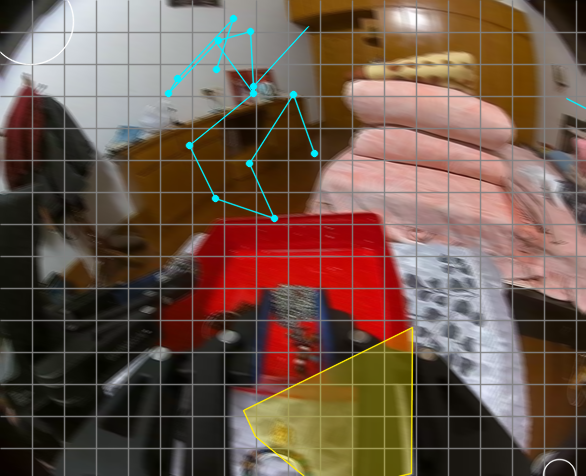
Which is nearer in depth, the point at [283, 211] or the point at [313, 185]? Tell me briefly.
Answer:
It looks like the point at [283, 211] is nearer.
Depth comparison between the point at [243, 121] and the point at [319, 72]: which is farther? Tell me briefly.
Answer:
The point at [319, 72], it's more distant.
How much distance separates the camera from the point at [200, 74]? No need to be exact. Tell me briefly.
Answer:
That's 162 centimetres.
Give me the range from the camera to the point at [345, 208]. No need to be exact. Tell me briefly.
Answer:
That's 70 centimetres.
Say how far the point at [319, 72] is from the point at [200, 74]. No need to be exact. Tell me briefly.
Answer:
About 232 centimetres apart.
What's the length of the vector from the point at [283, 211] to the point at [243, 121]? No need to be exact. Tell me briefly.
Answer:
It comes to 116 centimetres.
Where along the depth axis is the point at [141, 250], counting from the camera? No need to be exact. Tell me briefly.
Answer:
I'd estimate 134 centimetres.
